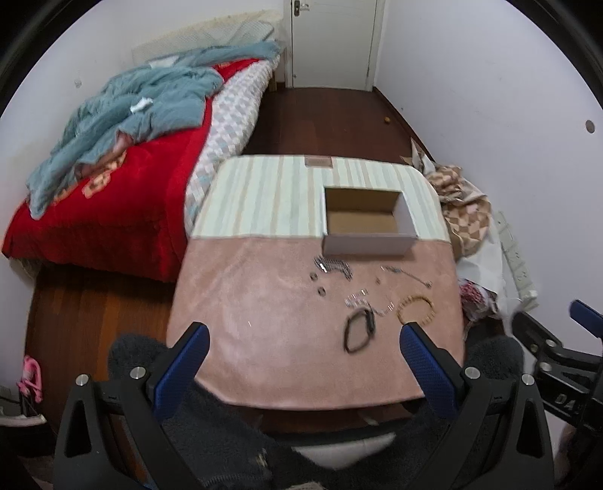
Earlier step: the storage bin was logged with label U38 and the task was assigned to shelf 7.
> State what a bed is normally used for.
Sleeping or resting.
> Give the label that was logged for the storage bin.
U38
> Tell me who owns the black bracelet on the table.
Can't tell from the photo.
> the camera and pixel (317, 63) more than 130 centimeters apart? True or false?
true
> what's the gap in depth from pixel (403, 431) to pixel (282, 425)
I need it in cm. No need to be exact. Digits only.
37
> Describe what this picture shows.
A gripper camera looks down on a small table with an open box and scattered jewelry, in a room with a bed, a wooden floor and a white door.
